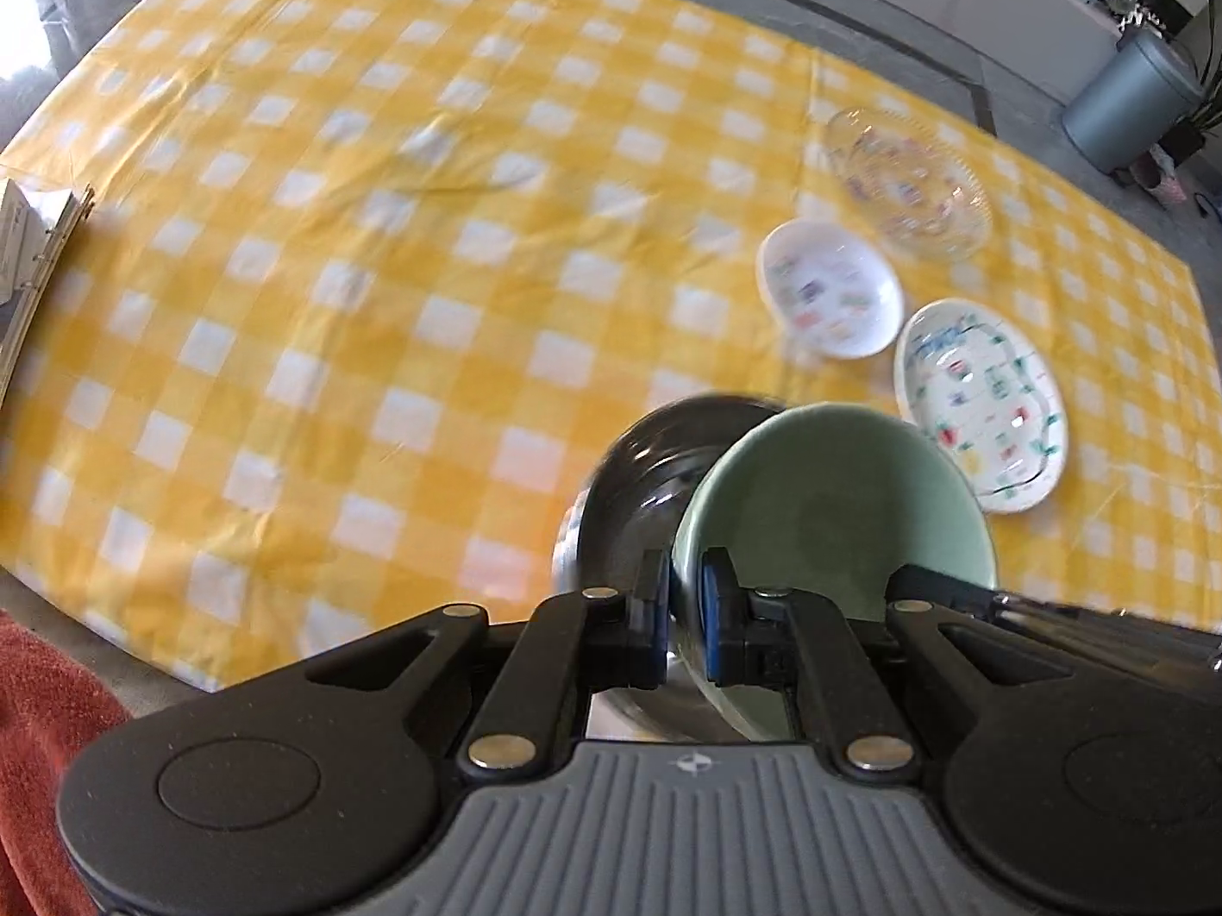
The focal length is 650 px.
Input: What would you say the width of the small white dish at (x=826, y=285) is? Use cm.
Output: approximately 10.0 centimeters
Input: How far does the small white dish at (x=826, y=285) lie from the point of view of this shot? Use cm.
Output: approximately 39.6 centimeters
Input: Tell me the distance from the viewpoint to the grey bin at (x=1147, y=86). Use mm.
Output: approximately 1179 millimeters
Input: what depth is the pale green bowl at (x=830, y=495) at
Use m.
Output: approximately 0.193 meters
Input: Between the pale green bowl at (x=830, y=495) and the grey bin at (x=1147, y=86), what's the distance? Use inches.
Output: approximately 67.7 inches
